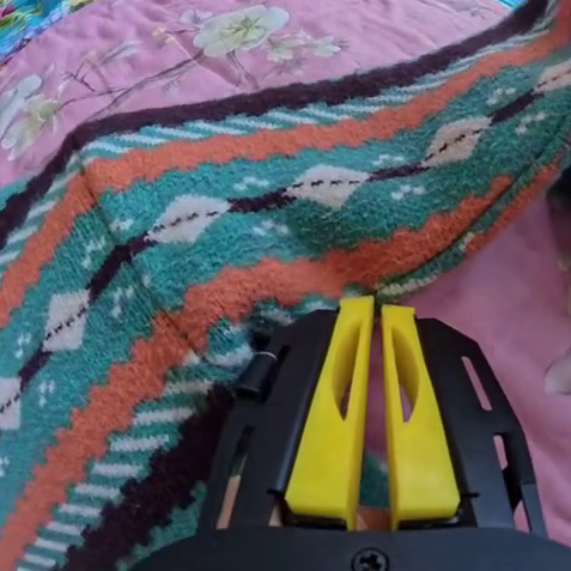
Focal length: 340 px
[INFO] the spot at pixel (560, 402) ↔ the pink quilt at (272, 38) distance: 46.3cm
[INFO] the pink quilt at (272, 38) depth (from camera): 33.8cm
[INFO] depth at the spot at pixel (558, 274): 21.5cm
[INFO] measured depth of the spot at pixel (277, 538): 5.1cm
[INFO] the spot at pixel (370, 20) range from camera: 35.3cm
[INFO] closest to lens, the spot at pixel (465, 322) or the spot at pixel (339, 66): the spot at pixel (465, 322)
[INFO] the spot at pixel (225, 556) distance from lens: 4.9cm
